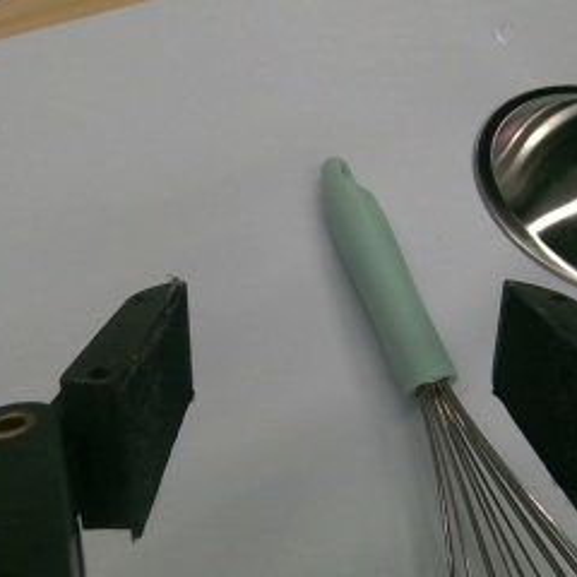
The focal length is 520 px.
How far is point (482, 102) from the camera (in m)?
0.303
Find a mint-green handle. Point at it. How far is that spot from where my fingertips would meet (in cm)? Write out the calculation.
Where the fingertips would meet: at (333, 323), depth ≈ 11.4 cm
Mint-green handle: at (388, 294), depth ≈ 21.0 cm
Ahead = object depth - fingertip depth = 21.0 - 11.4 = 9.6 cm
Right of the fingertips ≈ 3.0 cm
Down from the fingertips ≈ -0.5 cm
Total distance = √(ahead² + right² + down²) = √(9.6² + 3.0² + (-0.5)²) = 10.1 cm
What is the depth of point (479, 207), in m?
0.264
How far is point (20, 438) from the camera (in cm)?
6.4
